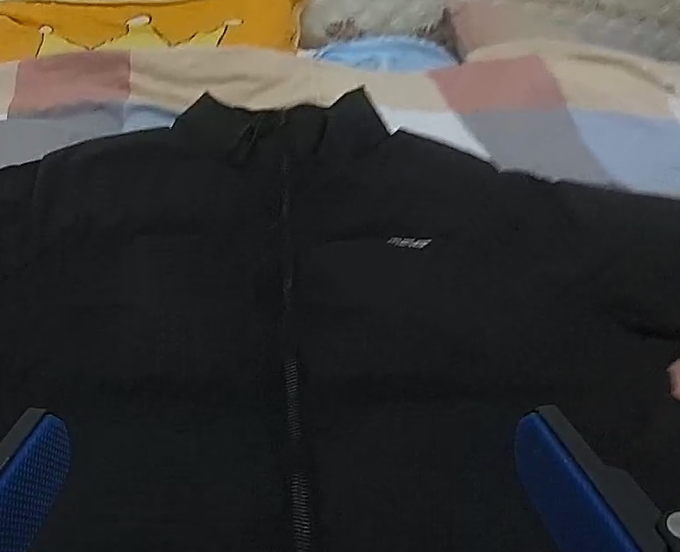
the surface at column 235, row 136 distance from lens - 50.2 cm
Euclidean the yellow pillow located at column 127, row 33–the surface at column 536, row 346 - 71.5 cm
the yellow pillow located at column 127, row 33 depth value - 71.4 cm
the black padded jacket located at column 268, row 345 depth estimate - 32.4 cm
